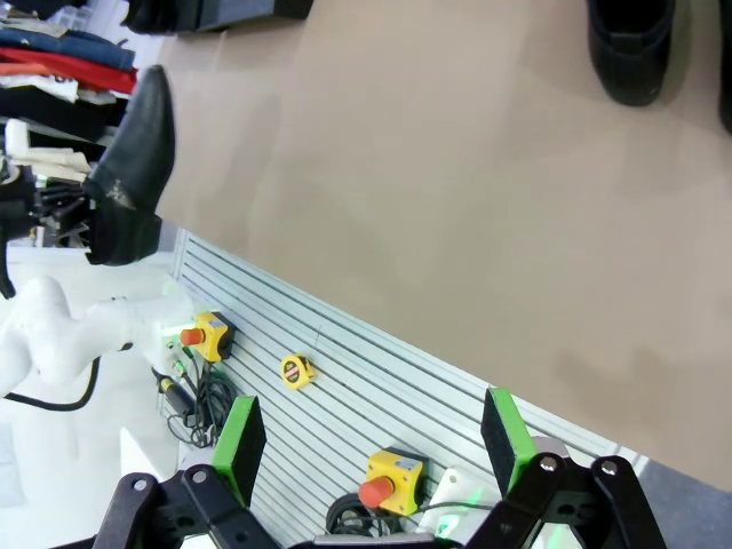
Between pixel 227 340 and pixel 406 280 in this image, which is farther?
pixel 227 340

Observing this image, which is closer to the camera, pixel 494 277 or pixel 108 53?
pixel 494 277

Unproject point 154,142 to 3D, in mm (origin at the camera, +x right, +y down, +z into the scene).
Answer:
(-253, -167, 437)

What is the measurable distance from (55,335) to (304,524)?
0.606m

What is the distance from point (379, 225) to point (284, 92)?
0.263m

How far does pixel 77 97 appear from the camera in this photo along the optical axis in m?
1.263

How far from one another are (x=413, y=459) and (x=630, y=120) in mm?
531

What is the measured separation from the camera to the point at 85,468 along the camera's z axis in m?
1.747

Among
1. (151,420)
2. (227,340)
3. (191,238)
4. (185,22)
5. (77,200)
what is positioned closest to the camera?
(77,200)

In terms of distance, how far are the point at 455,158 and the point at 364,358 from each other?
0.356 meters

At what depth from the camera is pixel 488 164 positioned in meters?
0.380

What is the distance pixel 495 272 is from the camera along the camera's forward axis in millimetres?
380

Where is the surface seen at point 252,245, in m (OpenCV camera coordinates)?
(-0.163, -0.052, 0.583)

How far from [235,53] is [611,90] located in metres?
0.597

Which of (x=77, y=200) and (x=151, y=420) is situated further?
(x=151, y=420)

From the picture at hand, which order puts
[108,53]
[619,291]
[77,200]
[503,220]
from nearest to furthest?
[619,291] → [503,220] → [77,200] → [108,53]

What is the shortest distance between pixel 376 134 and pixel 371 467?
0.452m

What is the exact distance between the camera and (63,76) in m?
1.172

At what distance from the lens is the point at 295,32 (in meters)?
0.533

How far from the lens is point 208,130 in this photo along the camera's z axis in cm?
65.7

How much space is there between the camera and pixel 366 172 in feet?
1.523

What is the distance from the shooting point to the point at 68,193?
43.0 centimetres

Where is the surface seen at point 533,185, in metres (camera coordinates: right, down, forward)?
(0.154, -0.088, 0.355)
